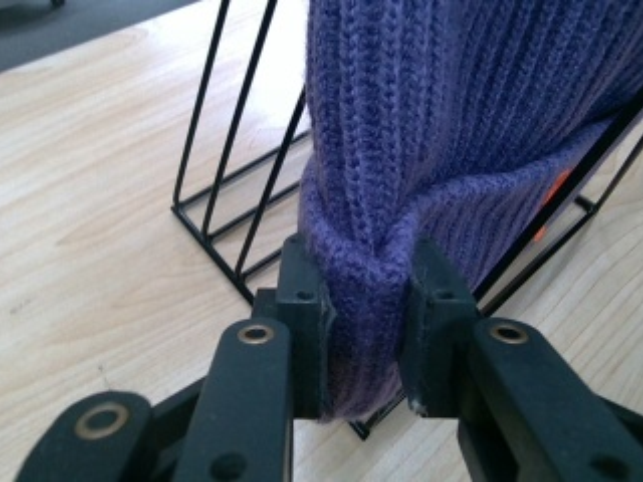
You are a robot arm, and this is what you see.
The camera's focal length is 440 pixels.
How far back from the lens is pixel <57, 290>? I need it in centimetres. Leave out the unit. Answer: 22.0
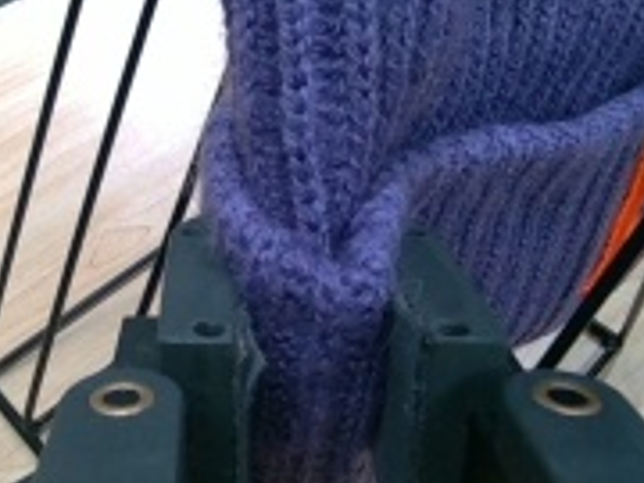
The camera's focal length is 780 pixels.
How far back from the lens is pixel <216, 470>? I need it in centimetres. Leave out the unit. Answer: 7.6
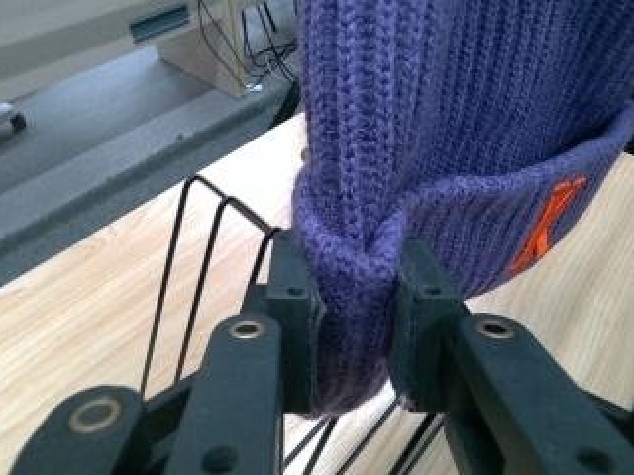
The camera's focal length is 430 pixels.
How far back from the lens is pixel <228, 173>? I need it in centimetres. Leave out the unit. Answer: 49.3
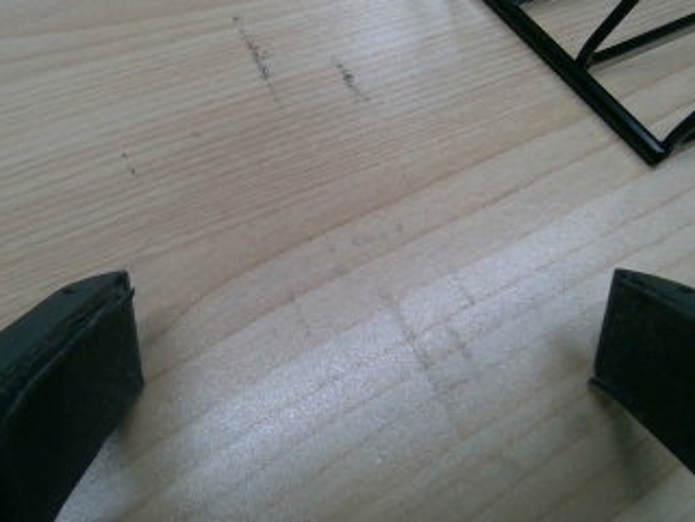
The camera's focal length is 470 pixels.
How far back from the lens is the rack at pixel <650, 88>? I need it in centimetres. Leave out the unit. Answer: 13.8
